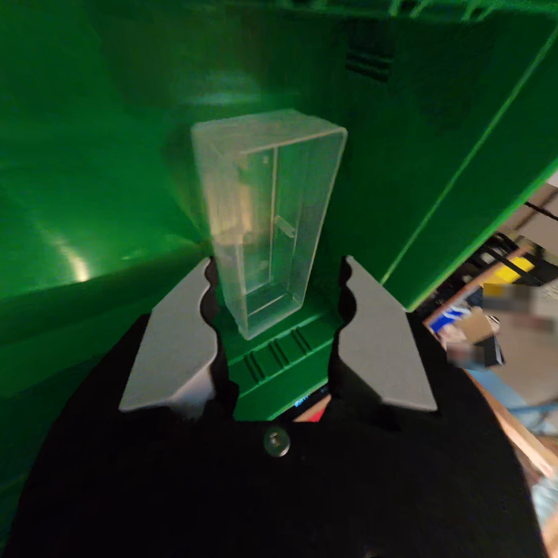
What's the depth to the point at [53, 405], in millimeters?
159 millimeters

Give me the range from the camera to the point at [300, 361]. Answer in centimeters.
20 centimeters

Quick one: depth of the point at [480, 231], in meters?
0.11 meters

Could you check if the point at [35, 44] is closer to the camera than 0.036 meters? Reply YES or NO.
NO

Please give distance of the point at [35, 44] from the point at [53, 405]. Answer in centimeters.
20 centimeters

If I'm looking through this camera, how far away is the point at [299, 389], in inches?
7 inches

